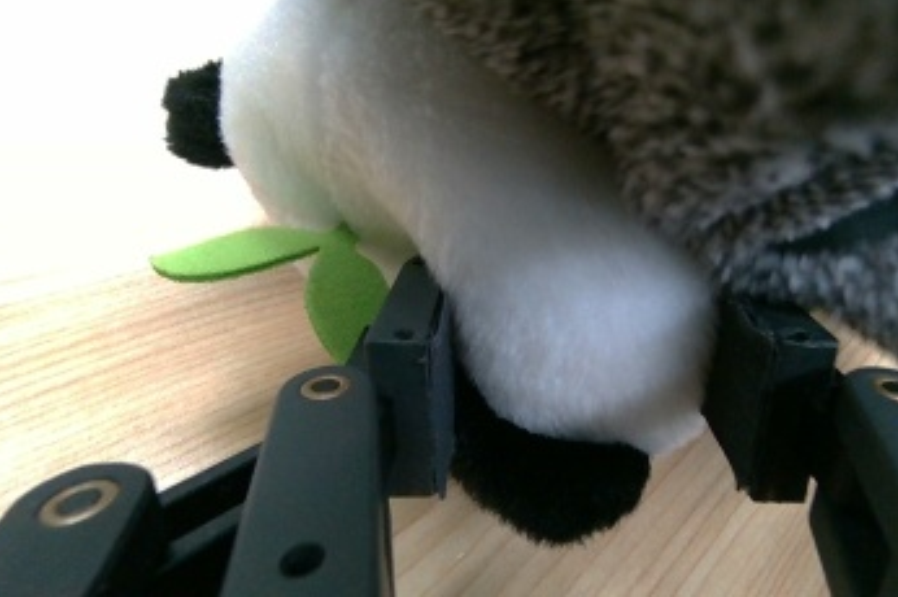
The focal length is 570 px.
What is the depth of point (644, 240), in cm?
7.6
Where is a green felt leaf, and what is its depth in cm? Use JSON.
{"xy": [247, 253], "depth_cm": 10.2}
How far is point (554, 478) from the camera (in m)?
0.083
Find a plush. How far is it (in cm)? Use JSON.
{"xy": [587, 136], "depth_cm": 7.5}
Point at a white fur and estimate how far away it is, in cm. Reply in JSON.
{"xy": [385, 138], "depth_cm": 8.0}
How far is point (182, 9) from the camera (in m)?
0.229
